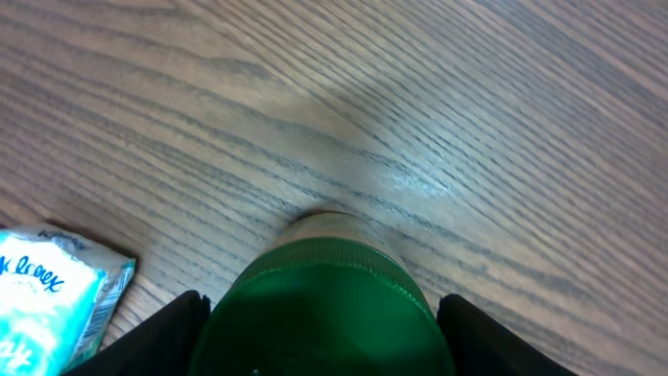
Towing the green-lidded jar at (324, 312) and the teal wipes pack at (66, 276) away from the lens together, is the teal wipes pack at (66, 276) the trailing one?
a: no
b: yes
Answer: a
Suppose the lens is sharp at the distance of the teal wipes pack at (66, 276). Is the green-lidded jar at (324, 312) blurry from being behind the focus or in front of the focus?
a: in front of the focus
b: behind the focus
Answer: a
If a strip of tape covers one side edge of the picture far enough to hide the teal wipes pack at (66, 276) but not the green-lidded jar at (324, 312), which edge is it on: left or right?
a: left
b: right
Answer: a
